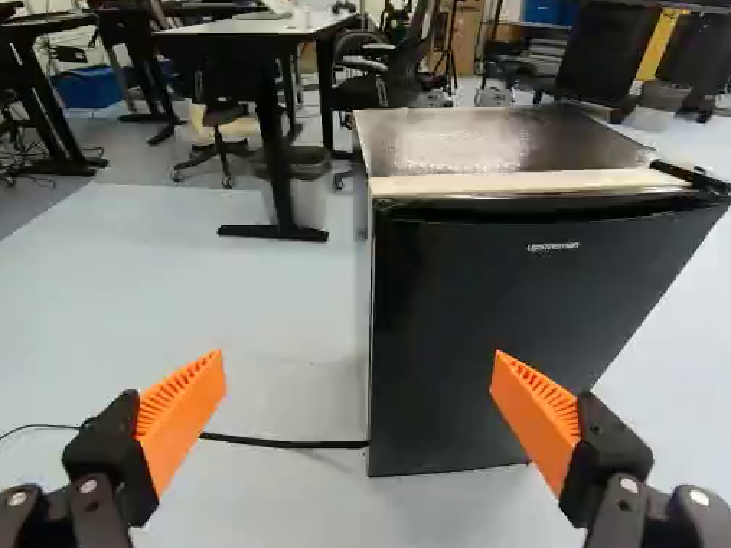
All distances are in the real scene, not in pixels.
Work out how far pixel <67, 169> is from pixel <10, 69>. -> 0.71 metres.
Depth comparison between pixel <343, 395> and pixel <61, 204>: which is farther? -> Pixel <61, 204>.
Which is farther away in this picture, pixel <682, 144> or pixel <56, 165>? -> Pixel <682, 144>.
